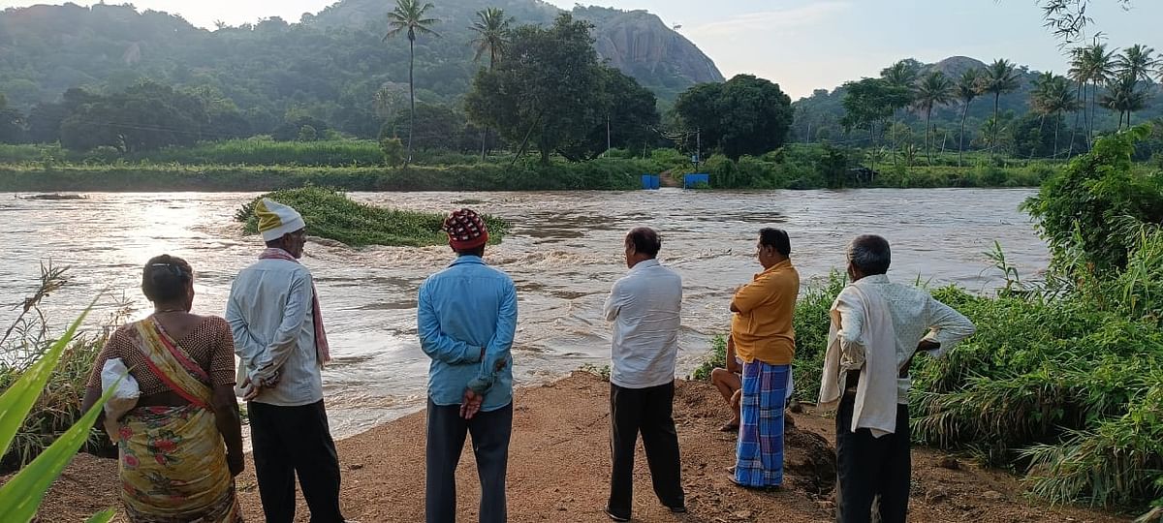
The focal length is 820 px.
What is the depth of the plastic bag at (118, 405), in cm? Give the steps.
Edges: (109, 359), (116, 443)
Physical span ~ 32.8 cm
Apparent span = sqrt((116 - 109)**2 + (443 - 359)**2) = 84 px
Distance from the camera = focal length * physical span / apparent span = 820 * 32.8 / 84 = 320.2 cm
